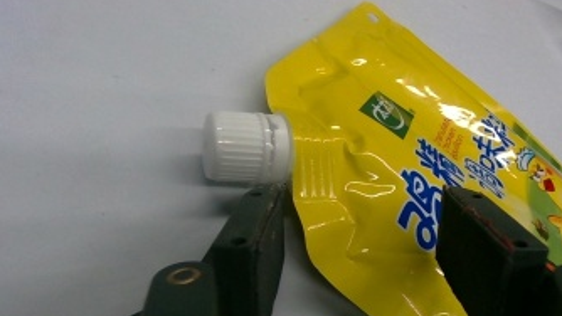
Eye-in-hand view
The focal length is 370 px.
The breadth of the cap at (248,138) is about 2.4 cm.
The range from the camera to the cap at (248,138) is 9.9 cm.
